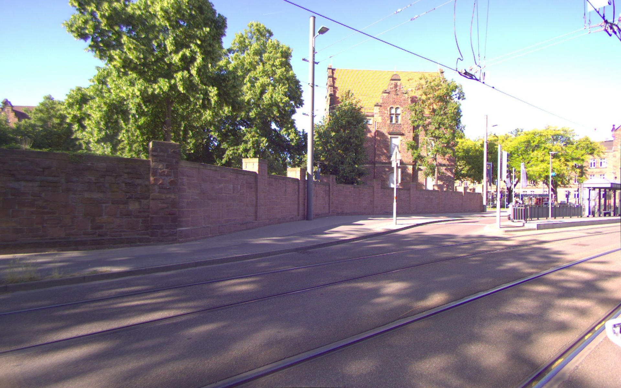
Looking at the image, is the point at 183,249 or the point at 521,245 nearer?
the point at 183,249

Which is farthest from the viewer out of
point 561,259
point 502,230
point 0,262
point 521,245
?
point 502,230

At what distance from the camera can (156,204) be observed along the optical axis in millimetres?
8814

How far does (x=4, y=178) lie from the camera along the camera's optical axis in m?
7.18

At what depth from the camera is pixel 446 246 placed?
9.84m

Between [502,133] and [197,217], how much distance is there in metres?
61.5

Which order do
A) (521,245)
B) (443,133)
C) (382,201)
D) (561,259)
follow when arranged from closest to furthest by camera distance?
(561,259) → (521,245) → (382,201) → (443,133)

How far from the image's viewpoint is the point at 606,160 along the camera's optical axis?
3069 inches

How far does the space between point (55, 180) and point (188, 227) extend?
10.9 ft

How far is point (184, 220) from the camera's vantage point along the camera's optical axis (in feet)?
30.7

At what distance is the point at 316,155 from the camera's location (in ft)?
84.2

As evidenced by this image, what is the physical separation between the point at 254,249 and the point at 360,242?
12.3ft

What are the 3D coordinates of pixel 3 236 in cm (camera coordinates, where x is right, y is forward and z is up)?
(-699, 719, -87)

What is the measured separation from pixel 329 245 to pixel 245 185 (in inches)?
175

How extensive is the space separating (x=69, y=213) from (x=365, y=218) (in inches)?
554

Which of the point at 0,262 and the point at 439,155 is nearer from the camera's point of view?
the point at 0,262

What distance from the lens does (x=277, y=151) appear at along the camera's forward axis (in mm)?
39901

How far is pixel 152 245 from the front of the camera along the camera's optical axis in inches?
335

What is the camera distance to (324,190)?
67.6ft

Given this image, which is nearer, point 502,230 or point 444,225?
point 502,230

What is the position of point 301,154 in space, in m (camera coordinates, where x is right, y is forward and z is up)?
(-1.21, 34.54, 4.39)

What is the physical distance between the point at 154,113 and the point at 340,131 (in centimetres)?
1520

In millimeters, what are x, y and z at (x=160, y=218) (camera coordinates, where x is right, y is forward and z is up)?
(-4249, 8881, -582)
